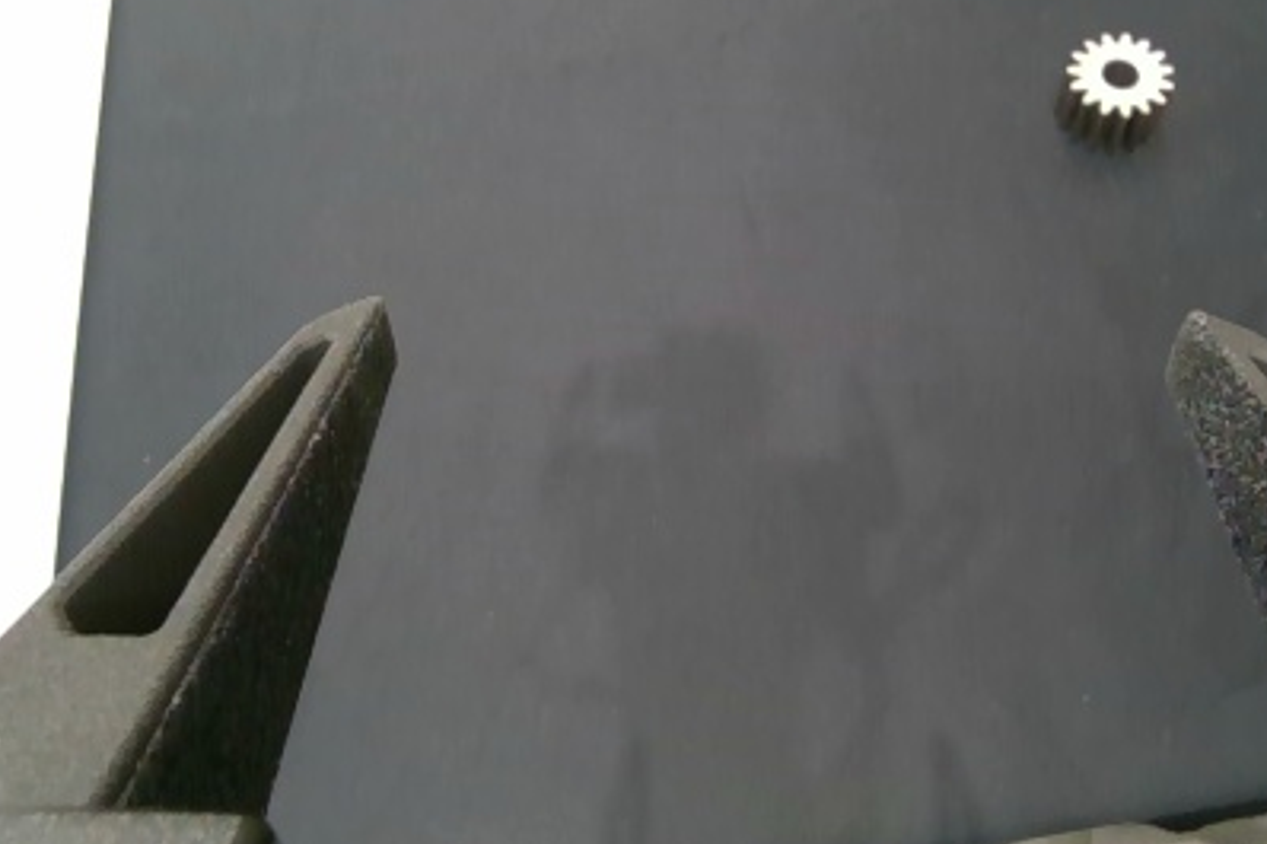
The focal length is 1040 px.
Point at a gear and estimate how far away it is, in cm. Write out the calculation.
Pixel: (1118, 78)
Endpoints: (1098, 145), (1133, 39)
Size in the image = sqrt((1133 - 1098)^2 + (145 - 39)^2) = 112 px
True size ≈ 4.5 cm
Depth = focal length * true size / size in the image = 1040 * 4.5 / 112 = 41.8 cm
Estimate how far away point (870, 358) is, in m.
0.41
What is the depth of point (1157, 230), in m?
0.42
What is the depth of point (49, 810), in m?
0.07
